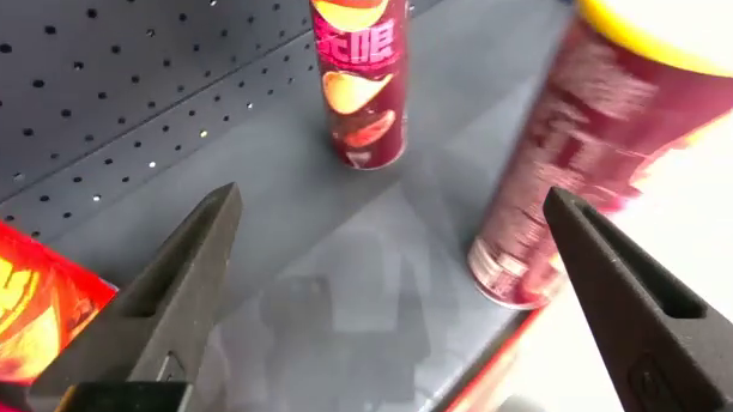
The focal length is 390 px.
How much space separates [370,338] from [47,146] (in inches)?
10.56

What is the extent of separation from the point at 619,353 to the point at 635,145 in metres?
0.081

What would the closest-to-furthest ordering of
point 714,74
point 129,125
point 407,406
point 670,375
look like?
1. point 670,375
2. point 714,74
3. point 407,406
4. point 129,125

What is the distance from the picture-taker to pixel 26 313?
169mm

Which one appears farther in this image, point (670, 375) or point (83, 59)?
point (83, 59)

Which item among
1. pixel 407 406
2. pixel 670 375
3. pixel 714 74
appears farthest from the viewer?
pixel 407 406

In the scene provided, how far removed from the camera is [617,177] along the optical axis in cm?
15.0

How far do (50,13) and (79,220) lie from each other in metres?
0.160

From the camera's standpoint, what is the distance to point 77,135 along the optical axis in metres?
0.290

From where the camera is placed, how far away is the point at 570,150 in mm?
154

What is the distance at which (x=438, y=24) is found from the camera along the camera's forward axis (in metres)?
0.448

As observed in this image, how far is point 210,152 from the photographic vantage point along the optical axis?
1.192 ft

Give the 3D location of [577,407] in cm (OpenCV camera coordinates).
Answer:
(13.3, 12.7, 24.0)

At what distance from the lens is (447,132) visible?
1.168 ft

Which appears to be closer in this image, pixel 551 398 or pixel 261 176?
pixel 551 398

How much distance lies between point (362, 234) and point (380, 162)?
0.221 ft

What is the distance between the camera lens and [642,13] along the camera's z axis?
11.1 centimetres

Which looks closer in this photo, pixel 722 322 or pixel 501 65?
pixel 722 322

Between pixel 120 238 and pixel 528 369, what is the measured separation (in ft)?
1.051

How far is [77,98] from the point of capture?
276 mm

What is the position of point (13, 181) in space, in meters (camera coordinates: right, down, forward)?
(-0.253, -0.018, 0.278)

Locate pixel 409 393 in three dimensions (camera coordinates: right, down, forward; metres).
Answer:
(0.026, 0.114, 0.233)

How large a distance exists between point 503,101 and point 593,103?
253 millimetres
